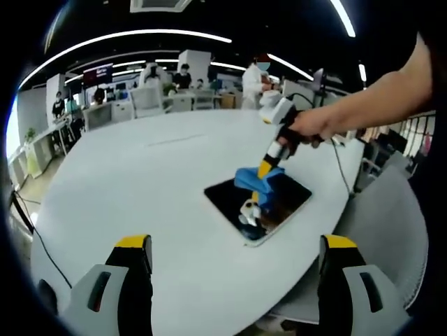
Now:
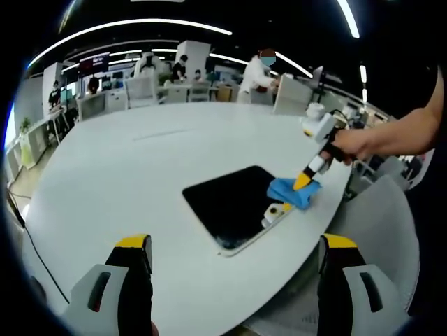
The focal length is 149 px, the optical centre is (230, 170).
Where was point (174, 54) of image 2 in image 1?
[176, 64]
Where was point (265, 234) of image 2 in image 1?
[284, 226]
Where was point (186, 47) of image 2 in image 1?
[187, 57]
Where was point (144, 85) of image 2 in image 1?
[149, 95]
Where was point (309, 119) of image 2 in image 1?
moved
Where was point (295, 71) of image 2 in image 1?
[296, 74]
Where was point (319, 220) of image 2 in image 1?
[331, 212]
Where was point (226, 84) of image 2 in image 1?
[229, 91]
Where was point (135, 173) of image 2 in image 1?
[153, 177]
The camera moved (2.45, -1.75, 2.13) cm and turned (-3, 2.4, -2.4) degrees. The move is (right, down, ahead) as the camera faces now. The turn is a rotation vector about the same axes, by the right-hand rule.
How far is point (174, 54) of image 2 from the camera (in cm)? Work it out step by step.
Same point in image 1: (176, 64)
Lens distortion: too large to triangulate
Estimated depth ≈ 363.9 cm
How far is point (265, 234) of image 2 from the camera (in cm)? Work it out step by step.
Same point in image 1: (284, 226)
Lens distortion: too large to triangulate
Estimated depth ≈ 24.3 cm
